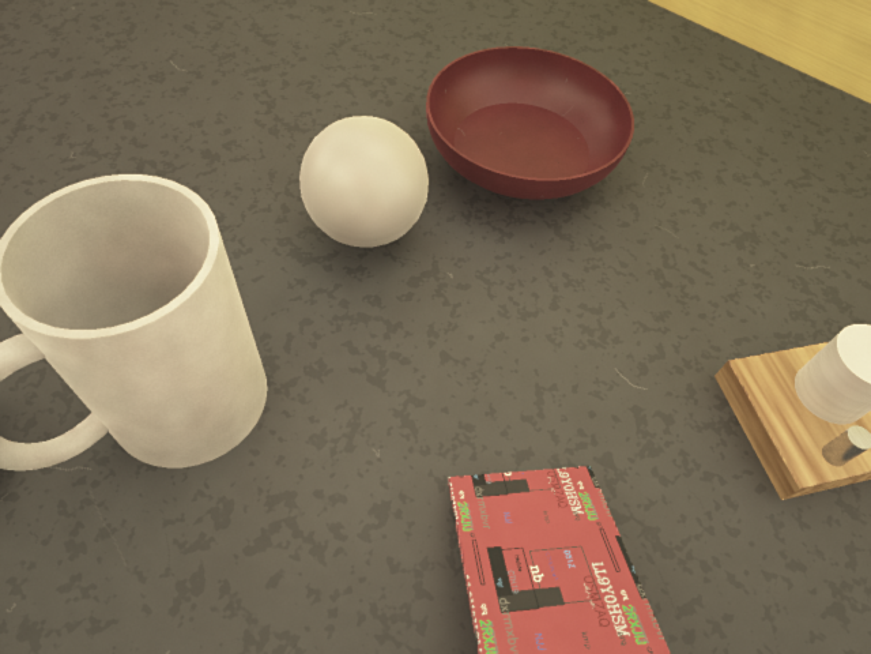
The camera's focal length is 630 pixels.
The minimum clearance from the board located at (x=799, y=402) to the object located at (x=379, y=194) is 6.6 inches.
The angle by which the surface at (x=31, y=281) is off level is 90 deg.
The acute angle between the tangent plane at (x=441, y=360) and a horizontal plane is 0 deg.
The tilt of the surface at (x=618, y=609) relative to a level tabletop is 21 deg.
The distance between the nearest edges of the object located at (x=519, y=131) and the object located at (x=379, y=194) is 0.9 inches.
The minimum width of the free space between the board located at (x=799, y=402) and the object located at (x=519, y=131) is 4.8 inches.
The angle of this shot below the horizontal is 56 deg.
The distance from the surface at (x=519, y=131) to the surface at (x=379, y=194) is 5.8 inches.
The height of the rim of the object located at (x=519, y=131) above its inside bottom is 1.1 inches.
